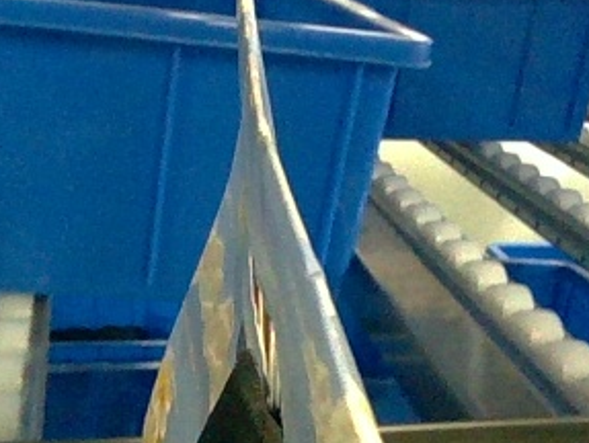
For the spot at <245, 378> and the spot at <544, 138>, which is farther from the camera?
spot at <544, 138>

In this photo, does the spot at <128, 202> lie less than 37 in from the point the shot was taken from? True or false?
True

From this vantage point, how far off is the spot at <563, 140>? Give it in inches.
34.3

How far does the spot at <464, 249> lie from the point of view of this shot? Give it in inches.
24.9

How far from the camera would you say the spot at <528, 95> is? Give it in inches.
32.7

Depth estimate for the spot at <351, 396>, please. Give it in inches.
2.9

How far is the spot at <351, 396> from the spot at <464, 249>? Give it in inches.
22.5

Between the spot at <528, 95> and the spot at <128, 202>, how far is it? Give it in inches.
20.0

